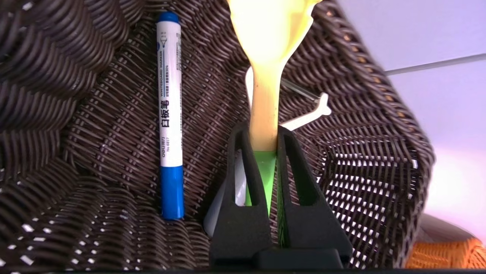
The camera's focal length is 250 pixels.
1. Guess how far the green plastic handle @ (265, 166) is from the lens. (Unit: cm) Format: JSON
{"answer_cm": 12.5}
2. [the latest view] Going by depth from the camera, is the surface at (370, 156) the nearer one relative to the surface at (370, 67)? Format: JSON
{"answer": false}
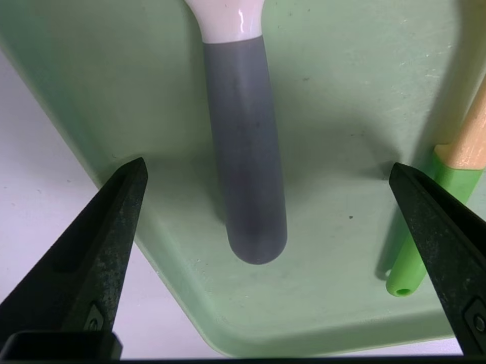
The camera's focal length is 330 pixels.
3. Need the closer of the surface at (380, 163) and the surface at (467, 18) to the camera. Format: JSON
{"answer": "surface at (467, 18)"}
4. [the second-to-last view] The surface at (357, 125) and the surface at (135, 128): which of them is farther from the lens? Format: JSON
{"answer": "surface at (357, 125)"}
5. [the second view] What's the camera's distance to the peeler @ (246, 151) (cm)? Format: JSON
{"answer_cm": 10.6}
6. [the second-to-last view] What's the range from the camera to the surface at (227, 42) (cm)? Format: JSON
{"answer_cm": 19.2}
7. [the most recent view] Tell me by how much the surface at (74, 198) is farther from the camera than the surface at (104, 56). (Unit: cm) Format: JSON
{"answer_cm": 3.6}
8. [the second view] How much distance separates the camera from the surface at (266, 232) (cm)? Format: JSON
{"answer_cm": 12.3}
